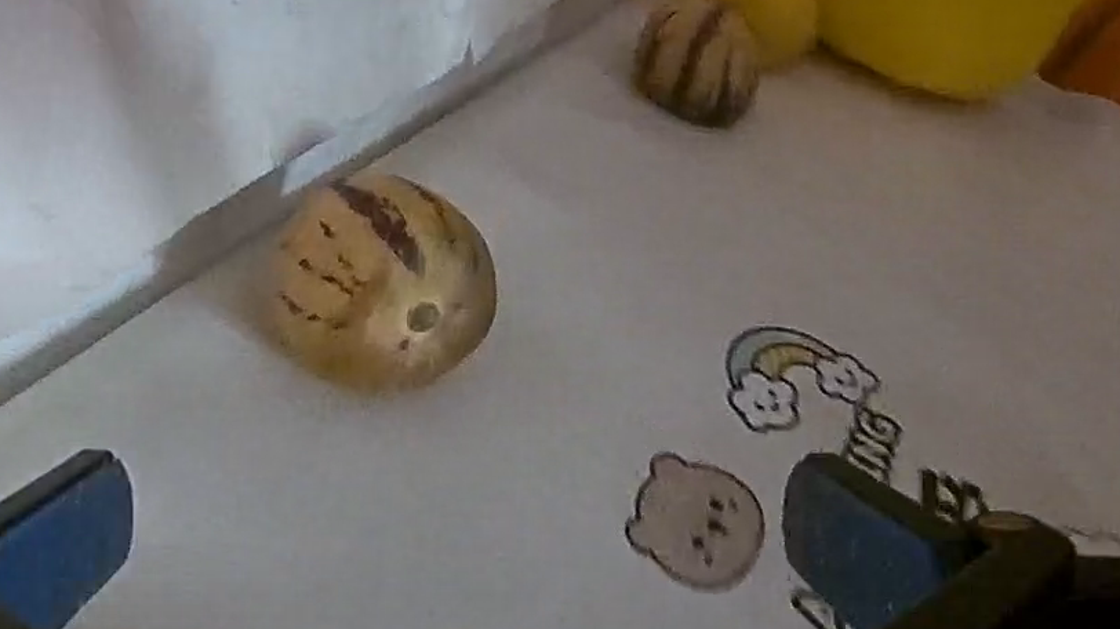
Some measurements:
If this photo were converted to a disparity image with closer points shown lighter, which would be lighter, the smaller striped fruit at (698, 60) or the pale striped fruit at (380, 286)? Format: JSON
Answer: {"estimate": "the pale striped fruit"}
Is the sign of range_to(the smaller striped fruit at (698, 60)) minus range_to(the pale striped fruit at (380, 286)) negative or positive? Format: JSON
Answer: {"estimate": "positive"}
Suppose a coordinate system puts the pale striped fruit at (380, 286) at a lower x than the smaller striped fruit at (698, 60). Toward which image side, left or right, does x increase? Format: JSON
Answer: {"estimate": "right"}
If the arm slides the pale striped fruit at (380, 286) to the right in the image, does that move it toward or away from the smaller striped fruit at (698, 60)? Format: JSON
Answer: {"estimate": "toward"}
